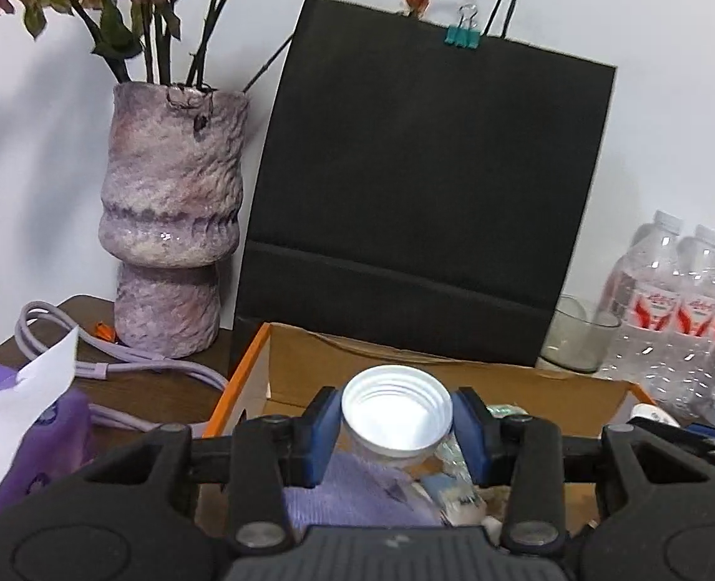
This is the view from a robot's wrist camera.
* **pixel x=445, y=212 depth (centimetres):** 34.4
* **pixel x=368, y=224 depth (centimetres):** 35.2
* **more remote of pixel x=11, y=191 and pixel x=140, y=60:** pixel x=11, y=191
